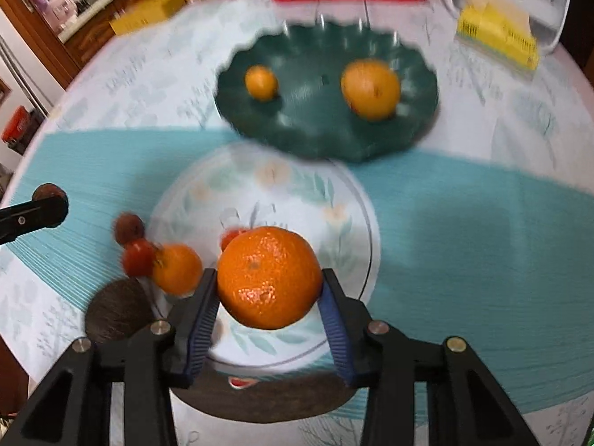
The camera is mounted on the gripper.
Input: If the robot picked up the smaller orange near (178, 266) and set it down at the large glossy orange mandarin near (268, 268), would the object move farther from the camera or closer to the camera?
Output: Closer.
Input: The small red tomato near (139, 252) doesn't move, so does the large glossy orange mandarin have to travel farther from the camera or closer to the camera to get to it?
Output: Farther.
Input: Relative position in the image: is the large glossy orange mandarin right or left of the small red tomato near (139, 252)?
Output: Right.
Input: Getting the large glossy orange mandarin to the smaller orange near (178, 266) means moving it which way on screen, right or left?
Output: Left.
Input: Would the gripper, opening to 8 cm, be too small for the large glossy orange mandarin? Write 1 for yes and 0 for no.
Output: 0
